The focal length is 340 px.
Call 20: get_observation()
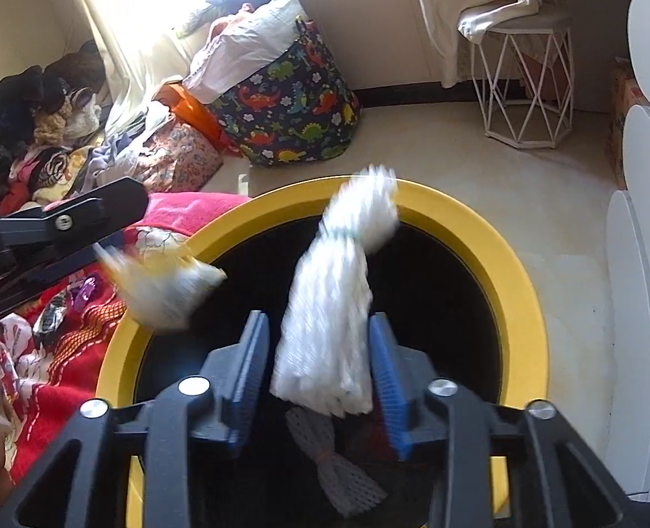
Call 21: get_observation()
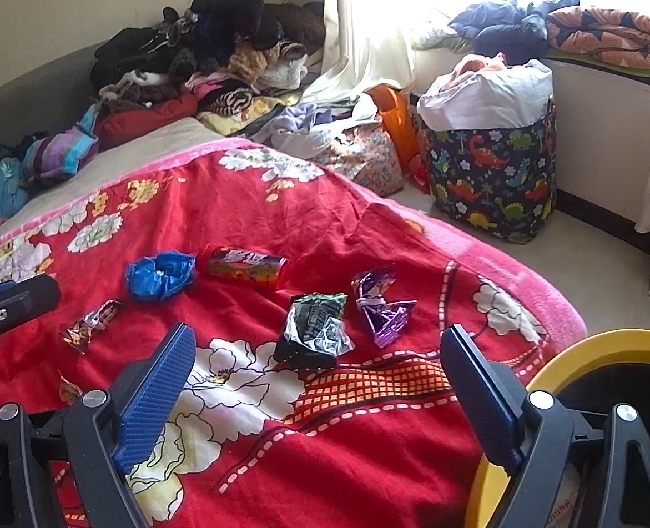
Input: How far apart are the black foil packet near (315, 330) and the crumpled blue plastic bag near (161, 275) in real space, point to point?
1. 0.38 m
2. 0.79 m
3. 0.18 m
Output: 3
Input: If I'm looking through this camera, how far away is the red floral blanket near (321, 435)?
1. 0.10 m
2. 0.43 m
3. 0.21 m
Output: 3
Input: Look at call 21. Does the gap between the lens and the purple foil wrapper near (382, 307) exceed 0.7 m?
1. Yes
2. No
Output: 2
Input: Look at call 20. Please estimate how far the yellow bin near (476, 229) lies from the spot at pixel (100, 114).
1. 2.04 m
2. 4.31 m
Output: 1
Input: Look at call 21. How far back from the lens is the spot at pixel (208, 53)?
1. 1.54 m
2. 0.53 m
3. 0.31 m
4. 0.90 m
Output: 1
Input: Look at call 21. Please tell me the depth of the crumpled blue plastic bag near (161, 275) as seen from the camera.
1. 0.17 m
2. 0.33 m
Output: 2
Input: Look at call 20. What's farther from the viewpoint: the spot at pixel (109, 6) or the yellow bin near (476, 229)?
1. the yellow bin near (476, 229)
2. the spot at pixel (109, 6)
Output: 2
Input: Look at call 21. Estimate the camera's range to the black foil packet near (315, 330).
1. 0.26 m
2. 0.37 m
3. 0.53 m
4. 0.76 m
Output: 1
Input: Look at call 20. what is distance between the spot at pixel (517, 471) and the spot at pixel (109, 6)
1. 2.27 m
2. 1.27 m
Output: 1
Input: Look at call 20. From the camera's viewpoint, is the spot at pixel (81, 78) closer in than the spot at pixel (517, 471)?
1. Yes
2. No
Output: 2
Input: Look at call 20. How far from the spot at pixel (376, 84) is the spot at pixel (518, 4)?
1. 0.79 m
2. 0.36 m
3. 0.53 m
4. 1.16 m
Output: 1
